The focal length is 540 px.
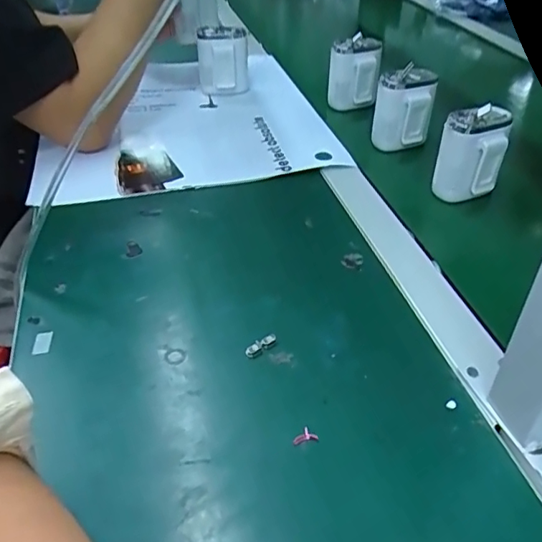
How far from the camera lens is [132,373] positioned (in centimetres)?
37.0

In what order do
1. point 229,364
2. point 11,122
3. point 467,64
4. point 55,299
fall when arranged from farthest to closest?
point 467,64 > point 11,122 > point 55,299 > point 229,364

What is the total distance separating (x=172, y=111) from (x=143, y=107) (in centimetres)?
3.8

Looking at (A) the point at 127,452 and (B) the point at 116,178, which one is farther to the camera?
(B) the point at 116,178

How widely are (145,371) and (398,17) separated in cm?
118.6

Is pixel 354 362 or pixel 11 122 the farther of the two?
pixel 11 122

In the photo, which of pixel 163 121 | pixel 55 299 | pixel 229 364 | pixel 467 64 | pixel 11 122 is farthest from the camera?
pixel 467 64

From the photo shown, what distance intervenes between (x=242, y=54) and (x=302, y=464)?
0.581 meters

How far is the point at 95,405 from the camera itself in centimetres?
35.6

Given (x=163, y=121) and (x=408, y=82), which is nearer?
(x=408, y=82)

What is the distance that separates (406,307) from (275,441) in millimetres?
159

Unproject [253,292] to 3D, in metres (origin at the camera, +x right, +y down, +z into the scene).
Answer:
(-0.014, 0.017, 0.426)

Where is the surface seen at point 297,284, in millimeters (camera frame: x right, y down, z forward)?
(22, 11, 433)

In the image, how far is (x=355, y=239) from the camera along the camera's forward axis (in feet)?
1.582

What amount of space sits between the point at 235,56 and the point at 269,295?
0.419 metres

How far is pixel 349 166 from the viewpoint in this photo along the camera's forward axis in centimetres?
59.0

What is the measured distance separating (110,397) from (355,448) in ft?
0.539

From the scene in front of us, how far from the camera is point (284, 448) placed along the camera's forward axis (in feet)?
1.052

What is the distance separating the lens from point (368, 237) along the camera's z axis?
0.480 metres

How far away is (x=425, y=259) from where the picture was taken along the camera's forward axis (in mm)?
472

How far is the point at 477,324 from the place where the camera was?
0.404 m

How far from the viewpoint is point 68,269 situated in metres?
0.454

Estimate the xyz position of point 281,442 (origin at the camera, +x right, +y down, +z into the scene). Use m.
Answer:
(0.006, 0.104, 0.324)
